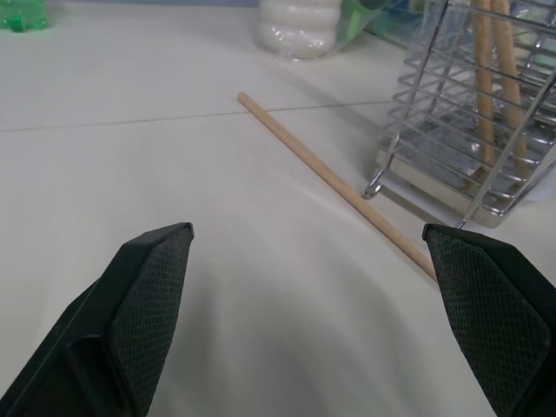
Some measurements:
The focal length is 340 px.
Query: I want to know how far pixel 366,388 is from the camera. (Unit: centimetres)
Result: 12.5 centimetres
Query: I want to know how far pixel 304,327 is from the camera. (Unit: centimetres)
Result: 14.2 centimetres
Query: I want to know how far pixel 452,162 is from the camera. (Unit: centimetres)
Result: 18.7 centimetres
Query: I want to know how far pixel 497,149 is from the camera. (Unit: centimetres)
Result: 16.3 centimetres
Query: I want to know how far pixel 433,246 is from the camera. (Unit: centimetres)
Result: 9.8 centimetres
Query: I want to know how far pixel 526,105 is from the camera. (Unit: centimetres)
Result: 14.7 centimetres
